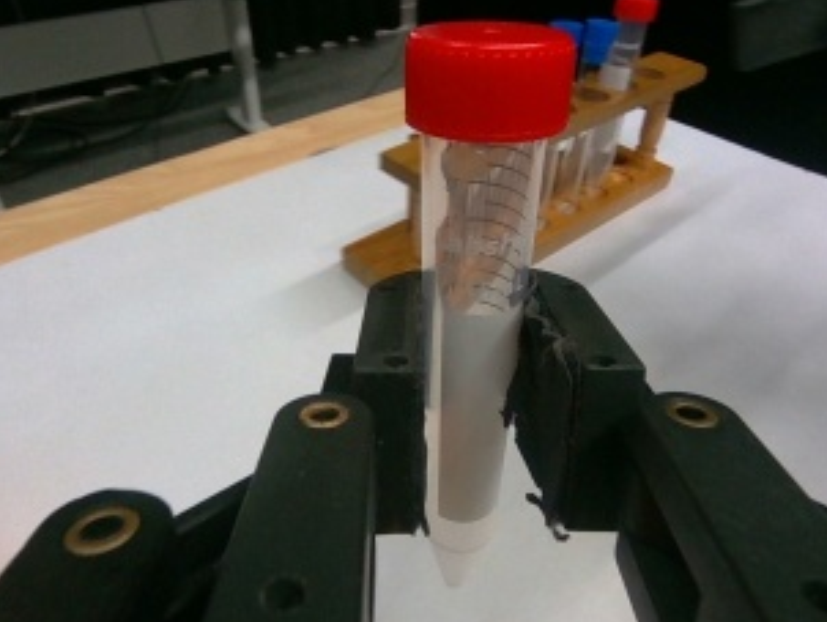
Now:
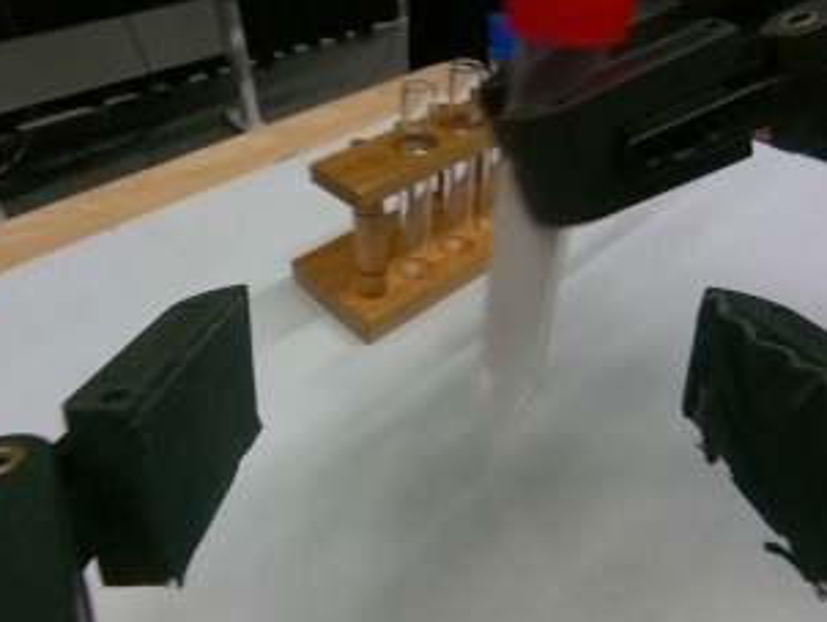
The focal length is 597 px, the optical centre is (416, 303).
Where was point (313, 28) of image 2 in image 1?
[316, 31]
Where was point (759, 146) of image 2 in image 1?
[778, 163]
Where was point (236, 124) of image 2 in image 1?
[237, 122]
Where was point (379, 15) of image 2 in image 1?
[382, 22]
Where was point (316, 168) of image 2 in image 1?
[386, 156]
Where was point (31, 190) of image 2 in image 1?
[26, 176]
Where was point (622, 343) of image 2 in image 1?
[662, 339]
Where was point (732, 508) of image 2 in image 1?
hidden
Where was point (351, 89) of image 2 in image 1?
[353, 93]
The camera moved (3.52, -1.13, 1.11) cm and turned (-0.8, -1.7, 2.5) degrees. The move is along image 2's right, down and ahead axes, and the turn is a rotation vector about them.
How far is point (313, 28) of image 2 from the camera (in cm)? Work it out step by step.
Match in image 1: (316, 31)
Lens distortion: small
With the camera's turn undone = (316, 31) rotated by (0.8, 1.7, -2.5) degrees = (322, 26)
Shift in x = 322 − 313 = 9 px, too small to triangulate
Depth ≈ 232.2 cm
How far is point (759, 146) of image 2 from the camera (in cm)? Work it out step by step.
Match in image 1: (778, 163)
Lens distortion: small
With the camera's turn undone = (778, 163) rotated by (0.8, 1.7, -2.5) degrees = (797, 135)
Shift in x = 797 − 759 = 38 px
Pixels from centre = 797 − 416 = 381 px
Depth = (focal length × move right − pixels from centre × move ahead) / shift = (597 × 3.52 − 381 × 1.11) / 38 = (2101.44 − 422.91) / 38 = 1678.53 / 38 = 44.2 cm
